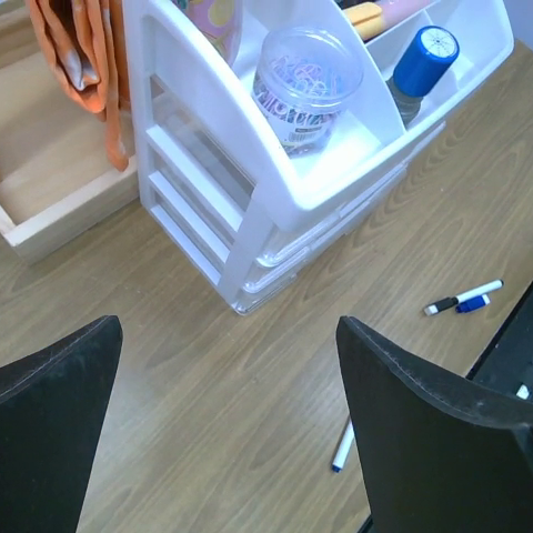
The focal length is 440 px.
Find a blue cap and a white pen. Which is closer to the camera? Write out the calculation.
Blue cap: at (432, 52), depth ≈ 24.4 cm
White pen: at (444, 304), depth ≈ 48.4 cm
Comparison: 24.4 < 48.4
Closer: blue cap
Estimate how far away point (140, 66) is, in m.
0.276
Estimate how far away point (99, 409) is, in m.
0.130
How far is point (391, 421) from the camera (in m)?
0.097
